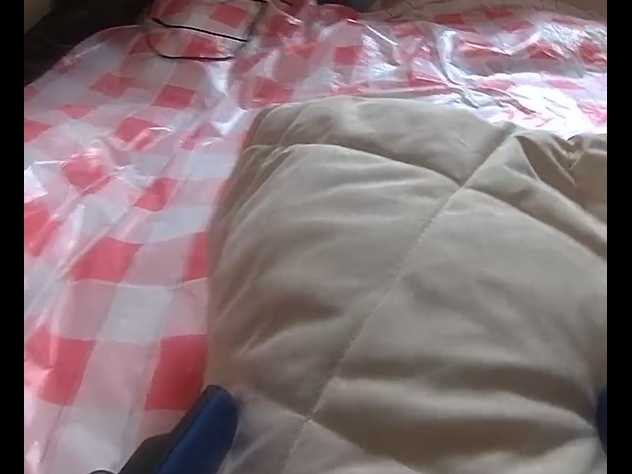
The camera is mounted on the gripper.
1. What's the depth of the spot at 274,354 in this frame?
0.118 m
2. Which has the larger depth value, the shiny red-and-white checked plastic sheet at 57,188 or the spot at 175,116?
The spot at 175,116
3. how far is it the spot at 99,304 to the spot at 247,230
0.216 m
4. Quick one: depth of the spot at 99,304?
0.311 m
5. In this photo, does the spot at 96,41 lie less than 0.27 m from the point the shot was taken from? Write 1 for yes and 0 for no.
0
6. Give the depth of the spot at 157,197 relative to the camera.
0.441 m
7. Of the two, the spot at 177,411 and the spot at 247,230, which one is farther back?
The spot at 177,411
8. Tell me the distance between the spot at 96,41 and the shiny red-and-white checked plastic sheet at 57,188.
0.379 m
